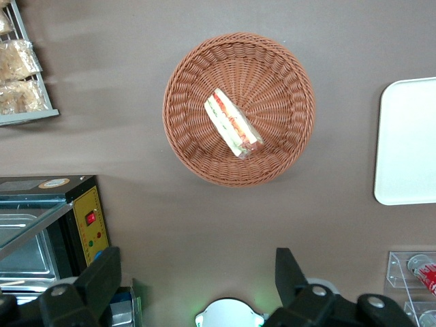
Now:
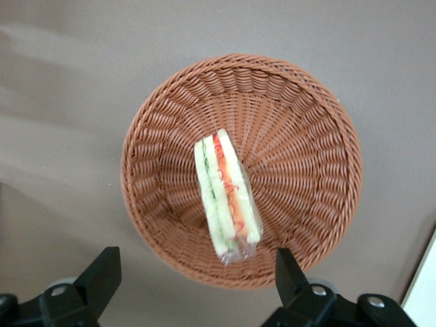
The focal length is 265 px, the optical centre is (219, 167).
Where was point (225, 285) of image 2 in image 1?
[253, 183]
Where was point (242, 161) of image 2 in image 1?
[236, 104]
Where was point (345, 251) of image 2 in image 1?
[326, 139]
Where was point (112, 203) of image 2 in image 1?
[167, 162]
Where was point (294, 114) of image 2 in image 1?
[258, 62]
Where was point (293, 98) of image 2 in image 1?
[253, 52]
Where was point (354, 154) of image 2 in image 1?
[301, 73]
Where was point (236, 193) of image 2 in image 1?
[236, 121]
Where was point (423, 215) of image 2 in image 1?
[369, 95]
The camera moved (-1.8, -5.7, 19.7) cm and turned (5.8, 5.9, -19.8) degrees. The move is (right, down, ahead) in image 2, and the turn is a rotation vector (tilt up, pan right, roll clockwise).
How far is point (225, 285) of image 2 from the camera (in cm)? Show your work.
In image 1: (253, 183)
Lens distortion: small
Corrected for the turn = (253, 183) rotated by (-5.8, -5.9, 19.8) degrees = (214, 215)
Disparity in y = 215 - 285 = -70 px
Pixels from centre = 215 - 167 = 48 px
Depth = (focal length * move down - pixels from centre * move ahead) / disparity = (265 * (-5.7) - 48 * 19.7) / (-70) = (-1510.5 - 945.6) / (-70) = -2456.1 / (-70) = 35.1 cm
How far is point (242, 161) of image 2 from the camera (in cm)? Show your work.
In image 1: (236, 104)
Lens distortion: small
Corrected for the turn = (236, 104) rotated by (-5.8, -5.9, 19.8) degrees = (224, 136)
Disparity in y = 136 - 161 = -25 px
Pixels from centre = 136 - 167 = -31 px
Depth = (focal length * move down - pixels from centre * move ahead) / disparity = (265 * (-5.7) - (-31) * 19.7) / (-25) = (-1510.5 - (-610.7)) / (-25) = -899.8 / (-25) = 36.0 cm
